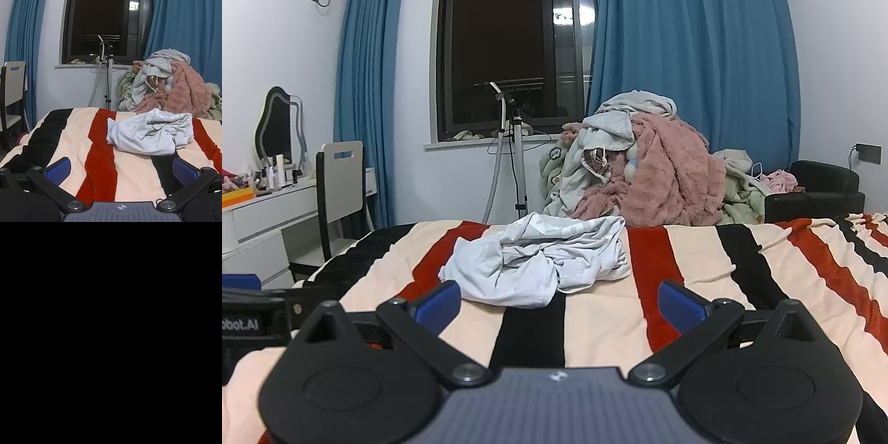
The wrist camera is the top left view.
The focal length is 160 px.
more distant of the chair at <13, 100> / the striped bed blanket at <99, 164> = chair
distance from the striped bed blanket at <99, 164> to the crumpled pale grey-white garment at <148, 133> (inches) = 8.4
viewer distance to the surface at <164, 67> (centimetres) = 125.0
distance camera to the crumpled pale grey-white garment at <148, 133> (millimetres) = 499
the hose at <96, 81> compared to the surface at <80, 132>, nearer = surface at <80, 132>
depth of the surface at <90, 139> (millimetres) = 461
